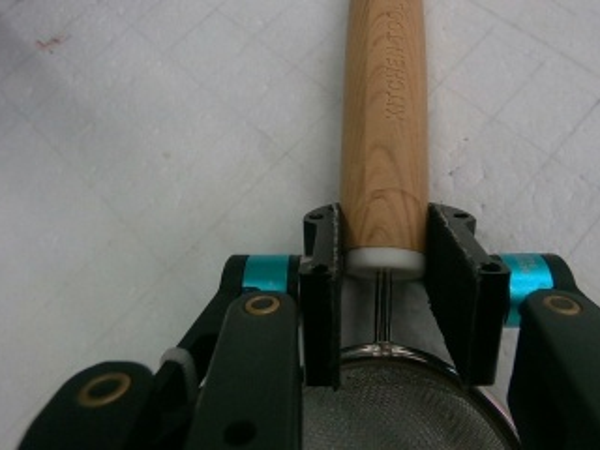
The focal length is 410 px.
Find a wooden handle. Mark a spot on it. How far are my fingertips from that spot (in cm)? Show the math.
Where the fingertips would meet: at (375, 248), depth ~ 11.2 cm
Wooden handle: at (385, 141), depth ~ 9.0 cm
Ahead = object depth - fingertip depth = 9.0 - 11.2 = -2.2 cm
Right of the fingertips ~ 0.1 cm
Down from the fingertips ~ -2.5 cm
Total distance = sqrt(ahead**2 + right**2 + down**2) = sqrt((-2.2)**2 + 0.1**2 + (-2.5)**2) = 3.3 cm
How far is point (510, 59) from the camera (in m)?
0.124
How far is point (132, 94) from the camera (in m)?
0.134
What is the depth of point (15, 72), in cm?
14.2
